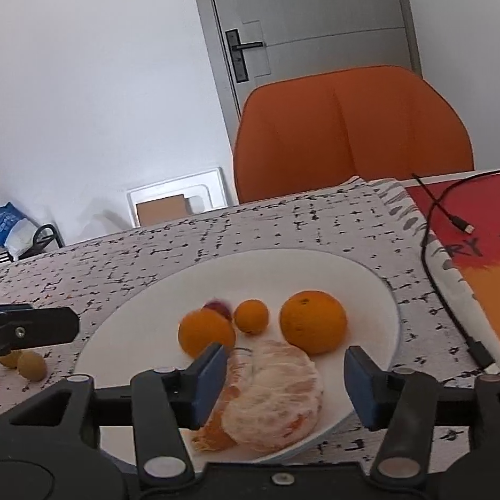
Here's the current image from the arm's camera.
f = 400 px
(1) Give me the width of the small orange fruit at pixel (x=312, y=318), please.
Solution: 4.1 cm
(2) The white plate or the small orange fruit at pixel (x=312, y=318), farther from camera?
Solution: the white plate
